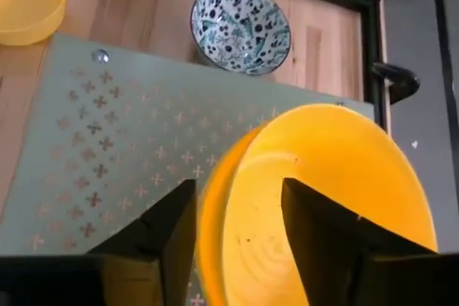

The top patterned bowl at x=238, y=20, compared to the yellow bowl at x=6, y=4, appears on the right side in the image.
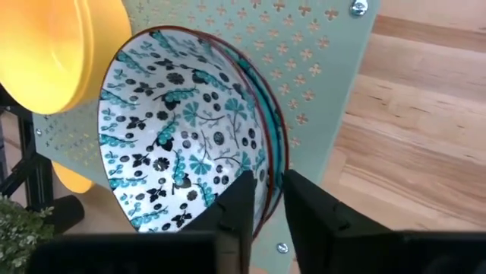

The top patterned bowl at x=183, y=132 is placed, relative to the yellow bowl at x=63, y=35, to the right in this shot.
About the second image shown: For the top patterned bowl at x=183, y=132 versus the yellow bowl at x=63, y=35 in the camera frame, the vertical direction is down.
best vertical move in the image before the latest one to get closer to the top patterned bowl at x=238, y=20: up
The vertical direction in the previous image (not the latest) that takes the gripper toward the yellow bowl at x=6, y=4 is up.
